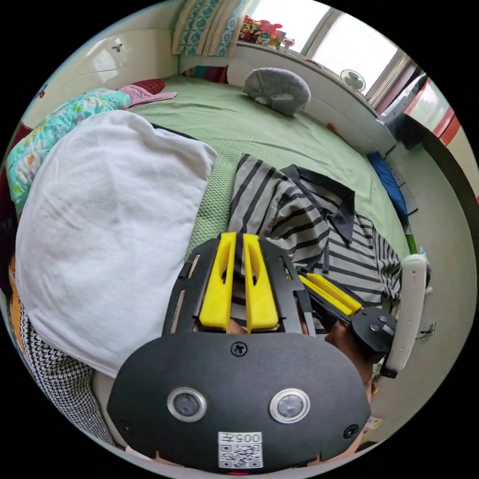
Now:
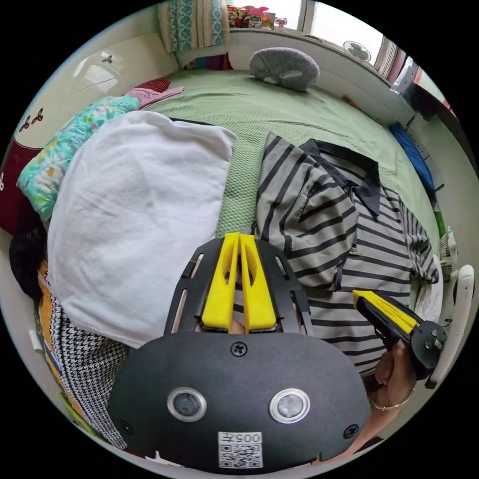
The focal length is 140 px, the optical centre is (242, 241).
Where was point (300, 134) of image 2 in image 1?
[280, 159]
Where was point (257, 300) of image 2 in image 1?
moved
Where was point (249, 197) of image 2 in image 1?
[223, 219]
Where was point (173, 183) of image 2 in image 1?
[144, 199]
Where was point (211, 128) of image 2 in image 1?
[193, 143]
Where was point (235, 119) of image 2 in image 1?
[219, 136]
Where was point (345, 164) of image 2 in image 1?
[322, 192]
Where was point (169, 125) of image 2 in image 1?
[150, 133]
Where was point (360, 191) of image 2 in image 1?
[335, 219]
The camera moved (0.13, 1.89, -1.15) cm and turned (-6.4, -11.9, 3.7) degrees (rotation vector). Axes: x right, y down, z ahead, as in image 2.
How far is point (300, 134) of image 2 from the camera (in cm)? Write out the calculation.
In image 1: (280, 159)
Lens distortion: too large to triangulate
Depth by eye ≈ 35.8 cm
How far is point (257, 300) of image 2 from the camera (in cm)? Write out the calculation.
In image 1: it moved, so can't triangulate
Depth by eye ≈ 7.2 cm
